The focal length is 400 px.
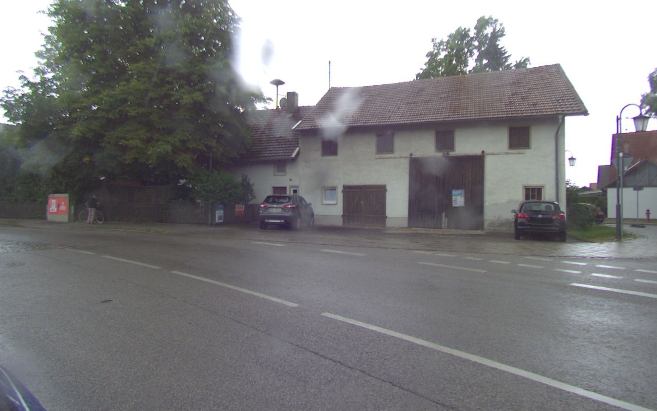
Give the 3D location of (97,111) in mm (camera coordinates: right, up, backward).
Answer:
(-11046, 4383, -18874)

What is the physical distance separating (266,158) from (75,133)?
9269 millimetres

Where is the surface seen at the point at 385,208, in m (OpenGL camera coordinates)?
(2.98, -0.15, -20.80)

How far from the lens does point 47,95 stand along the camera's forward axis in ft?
66.1

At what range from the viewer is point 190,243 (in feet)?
42.9

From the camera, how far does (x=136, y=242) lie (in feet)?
43.9

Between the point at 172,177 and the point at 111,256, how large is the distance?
31.4 ft

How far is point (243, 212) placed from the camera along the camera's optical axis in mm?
21310

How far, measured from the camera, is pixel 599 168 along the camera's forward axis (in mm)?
73397

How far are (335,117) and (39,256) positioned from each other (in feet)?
51.5

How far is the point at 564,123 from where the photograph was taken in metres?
17.9

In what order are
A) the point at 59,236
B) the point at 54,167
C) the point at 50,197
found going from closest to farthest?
1. the point at 59,236
2. the point at 54,167
3. the point at 50,197

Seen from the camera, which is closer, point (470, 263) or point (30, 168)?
point (470, 263)

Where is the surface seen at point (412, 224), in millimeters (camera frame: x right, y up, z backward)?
(4279, -964, -20223)

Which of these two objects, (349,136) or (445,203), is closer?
(445,203)

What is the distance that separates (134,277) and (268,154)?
9419 mm

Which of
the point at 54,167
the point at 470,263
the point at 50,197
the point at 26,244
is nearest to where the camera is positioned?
the point at 470,263

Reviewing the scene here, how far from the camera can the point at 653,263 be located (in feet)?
28.4

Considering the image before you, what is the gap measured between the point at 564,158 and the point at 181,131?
17.5 m

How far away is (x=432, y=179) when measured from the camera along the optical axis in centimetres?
1990

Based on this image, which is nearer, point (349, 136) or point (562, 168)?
point (562, 168)

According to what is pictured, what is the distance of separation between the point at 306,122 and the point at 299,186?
11.9 feet

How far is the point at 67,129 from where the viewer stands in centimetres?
1824
